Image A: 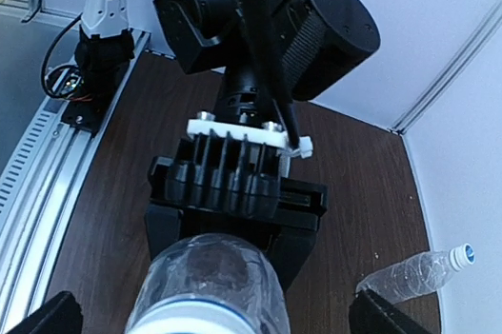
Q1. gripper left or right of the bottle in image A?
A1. Left

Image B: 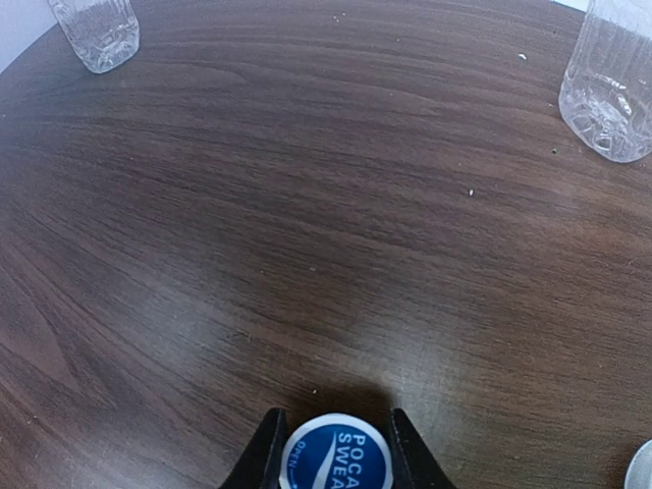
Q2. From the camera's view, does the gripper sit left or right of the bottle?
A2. Right

